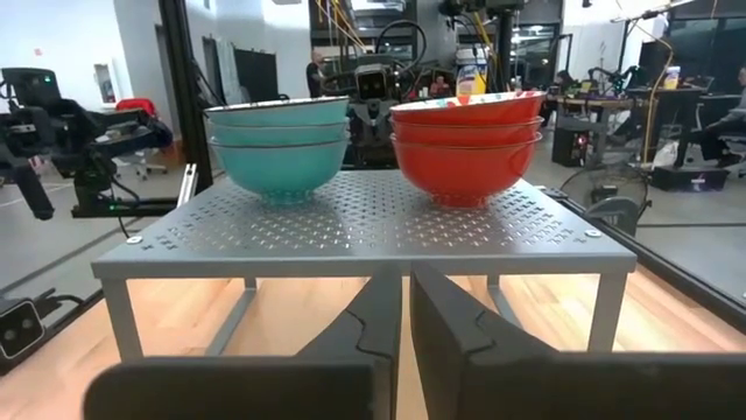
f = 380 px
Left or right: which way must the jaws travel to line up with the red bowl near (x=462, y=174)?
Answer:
right
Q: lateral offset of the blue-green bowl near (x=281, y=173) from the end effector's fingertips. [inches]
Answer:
left by 3.0
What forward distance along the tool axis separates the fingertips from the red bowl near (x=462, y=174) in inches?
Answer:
6.2
